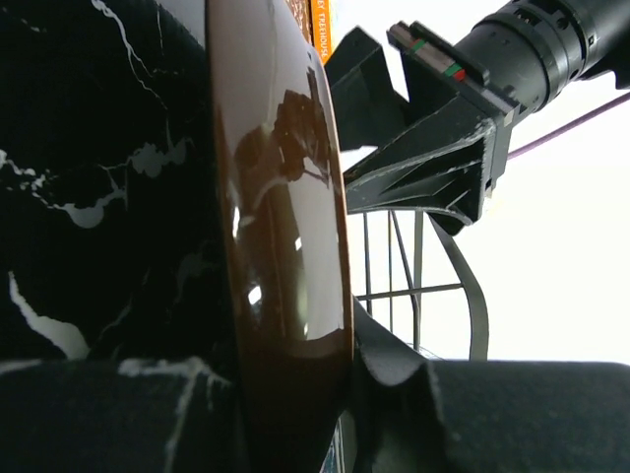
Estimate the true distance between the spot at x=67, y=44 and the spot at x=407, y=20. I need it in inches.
Looks like 27.3 in.

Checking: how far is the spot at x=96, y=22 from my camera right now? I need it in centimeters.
Roughly 7.9 cm.

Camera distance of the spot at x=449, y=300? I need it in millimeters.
Depth: 769 mm.

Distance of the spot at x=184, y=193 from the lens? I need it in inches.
Maybe 4.6 in.

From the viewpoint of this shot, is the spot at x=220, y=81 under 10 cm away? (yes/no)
yes

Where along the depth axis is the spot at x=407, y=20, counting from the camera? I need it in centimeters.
It's roughly 64.5 cm from the lens.

